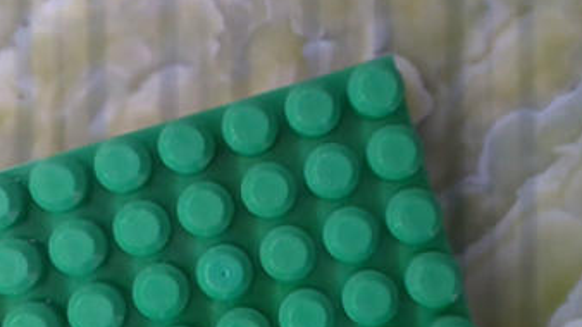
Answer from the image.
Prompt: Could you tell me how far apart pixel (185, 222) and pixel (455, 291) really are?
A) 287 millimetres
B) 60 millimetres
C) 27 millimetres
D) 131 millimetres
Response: D

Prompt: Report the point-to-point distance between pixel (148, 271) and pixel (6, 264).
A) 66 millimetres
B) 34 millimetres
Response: A

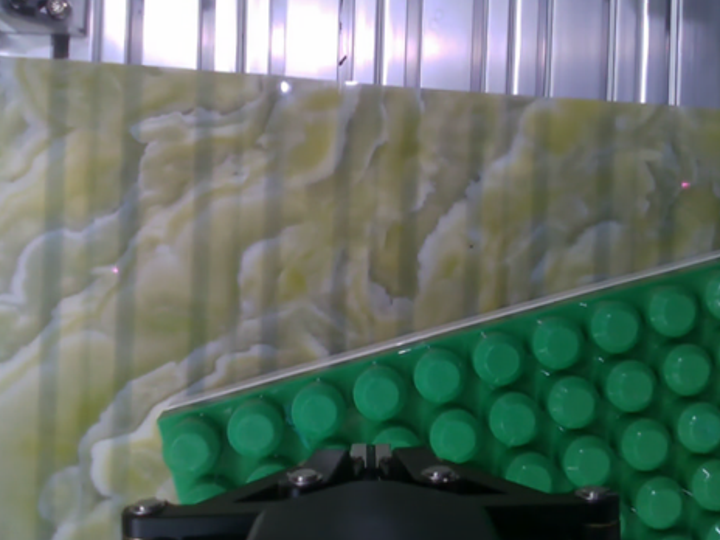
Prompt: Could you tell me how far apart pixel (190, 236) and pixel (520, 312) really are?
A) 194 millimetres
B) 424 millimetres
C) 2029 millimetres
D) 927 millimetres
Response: A

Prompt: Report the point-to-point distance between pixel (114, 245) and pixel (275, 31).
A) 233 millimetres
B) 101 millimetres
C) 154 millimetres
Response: C

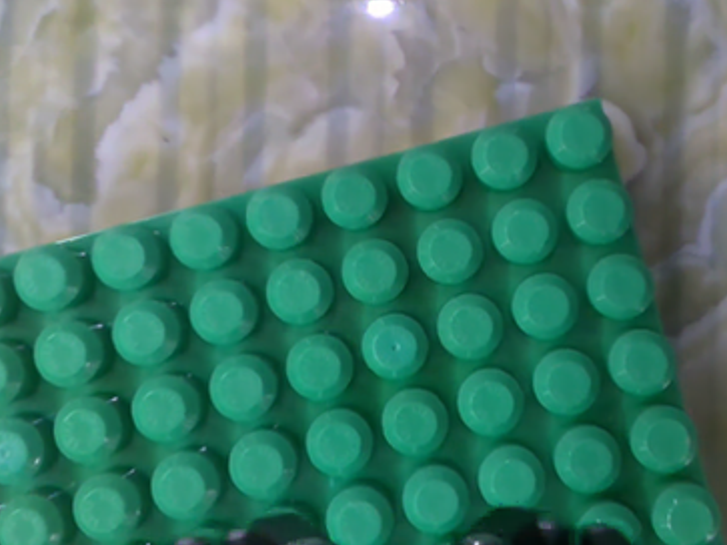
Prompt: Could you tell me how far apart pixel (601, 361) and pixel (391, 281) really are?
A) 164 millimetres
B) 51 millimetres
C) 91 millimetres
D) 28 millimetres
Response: C

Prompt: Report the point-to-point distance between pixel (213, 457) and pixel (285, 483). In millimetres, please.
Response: 31 millimetres

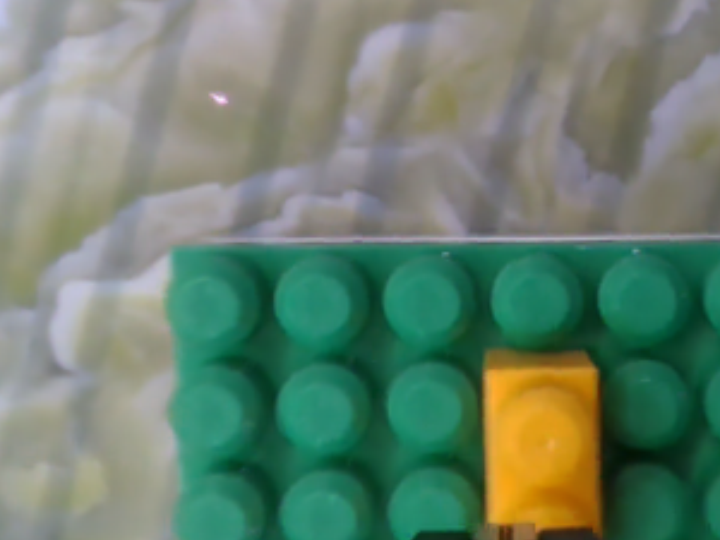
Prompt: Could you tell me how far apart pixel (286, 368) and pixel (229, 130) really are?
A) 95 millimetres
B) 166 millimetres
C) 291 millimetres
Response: A

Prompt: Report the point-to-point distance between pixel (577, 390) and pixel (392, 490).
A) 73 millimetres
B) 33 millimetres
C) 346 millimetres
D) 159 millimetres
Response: A

